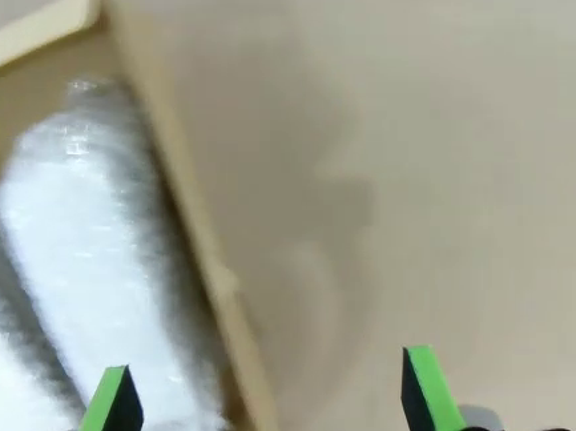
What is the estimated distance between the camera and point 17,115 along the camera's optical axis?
231mm

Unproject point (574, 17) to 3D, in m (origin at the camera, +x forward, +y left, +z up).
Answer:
(0.244, -0.177, 0.122)

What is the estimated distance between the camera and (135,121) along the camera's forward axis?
182 mm

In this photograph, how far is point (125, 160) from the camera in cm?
17.7

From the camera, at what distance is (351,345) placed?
0.955 ft

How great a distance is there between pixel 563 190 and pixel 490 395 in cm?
15.5

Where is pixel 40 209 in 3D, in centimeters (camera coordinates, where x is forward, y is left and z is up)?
(16.8, 9.4, 0.3)

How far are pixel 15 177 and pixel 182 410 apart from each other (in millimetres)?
123

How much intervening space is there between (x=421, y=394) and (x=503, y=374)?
0.786ft

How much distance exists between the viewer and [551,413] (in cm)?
33.0

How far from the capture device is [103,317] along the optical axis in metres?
0.184

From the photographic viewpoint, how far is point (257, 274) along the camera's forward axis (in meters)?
0.272

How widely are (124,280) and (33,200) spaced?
0.048 metres

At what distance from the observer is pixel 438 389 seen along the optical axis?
11.3 cm

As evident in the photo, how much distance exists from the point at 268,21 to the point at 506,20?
0.446 ft

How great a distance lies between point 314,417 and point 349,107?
200mm

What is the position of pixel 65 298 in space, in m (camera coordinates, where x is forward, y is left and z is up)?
(0.180, 0.090, -0.033)

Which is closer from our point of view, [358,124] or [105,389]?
[105,389]

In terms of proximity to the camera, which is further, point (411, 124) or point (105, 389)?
point (411, 124)

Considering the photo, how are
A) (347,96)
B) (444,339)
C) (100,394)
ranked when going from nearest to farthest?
(100,394), (347,96), (444,339)

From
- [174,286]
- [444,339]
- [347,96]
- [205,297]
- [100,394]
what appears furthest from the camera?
[444,339]

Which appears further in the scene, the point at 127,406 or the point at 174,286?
the point at 174,286

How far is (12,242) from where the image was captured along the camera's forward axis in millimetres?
175
